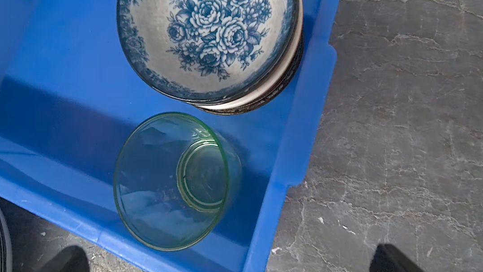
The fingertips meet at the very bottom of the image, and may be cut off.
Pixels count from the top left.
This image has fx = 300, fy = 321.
How far into the scene is the shallow blue plastic bin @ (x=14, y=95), counting from the camera?
Answer:
35.1 cm
How far across, left or right, is the shallow blue plastic bin from the jaws?
Answer:
24.7 cm to the left
